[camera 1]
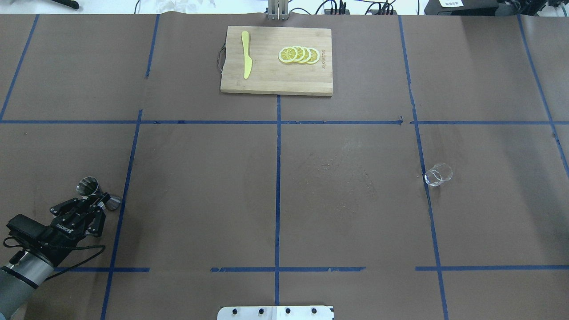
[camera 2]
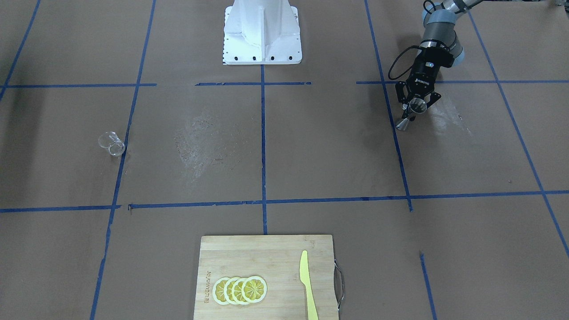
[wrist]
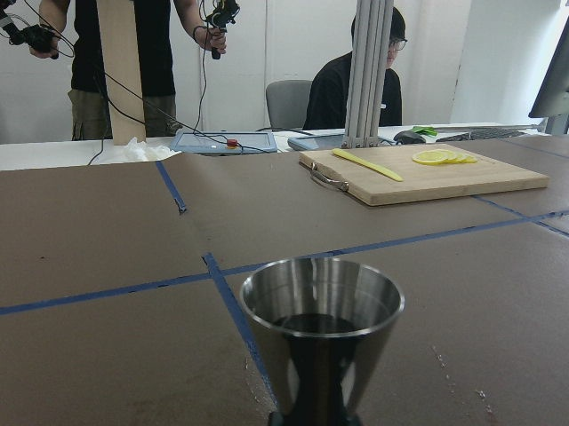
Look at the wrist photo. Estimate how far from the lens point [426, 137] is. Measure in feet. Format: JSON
{"answer_ft": 5.0}
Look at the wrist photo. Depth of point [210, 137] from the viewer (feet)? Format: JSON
{"answer_ft": 4.1}
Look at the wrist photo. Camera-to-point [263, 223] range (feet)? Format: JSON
{"answer_ft": 1.6}
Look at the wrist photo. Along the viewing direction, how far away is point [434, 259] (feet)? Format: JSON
{"answer_ft": 1.4}
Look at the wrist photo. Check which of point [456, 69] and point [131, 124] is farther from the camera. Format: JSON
{"answer": "point [456, 69]"}
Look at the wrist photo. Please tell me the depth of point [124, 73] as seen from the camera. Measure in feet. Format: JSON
{"answer_ft": 3.9}
